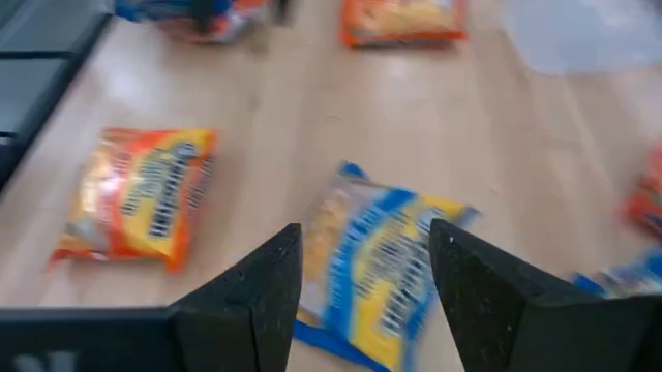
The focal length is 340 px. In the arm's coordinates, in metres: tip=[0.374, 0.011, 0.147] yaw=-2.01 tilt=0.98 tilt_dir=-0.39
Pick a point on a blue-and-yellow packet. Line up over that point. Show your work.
Blue-and-yellow packet: pixel (368, 293)
Where the gripper would land: (363, 327)
Offset right in the image ≈ 0.004 m
Offset up in the image ≈ 0.020 m
Image right, in the arm's axes = (cos(yaw), sin(yaw)) = (cos(-2.01), sin(-2.01)) = (-0.425, -0.905)
Image up, in the arm's axes = (-sin(yaw), cos(yaw)) = (0.905, -0.425)
Move = offset right · image right + offset up · image up = 0.004 · (-0.425, -0.905) + 0.020 · (0.905, -0.425) = (0.016, -0.012) m
Target = tip + move = (0.374, 0.011) + (0.016, -0.012) = (0.390, -0.001) m
Distance to move = √(0.016² + (-0.012)²) = 0.02000 m
Lined up before the move (within 0.02 m)? 0.02000 ≥ 0.02, so no
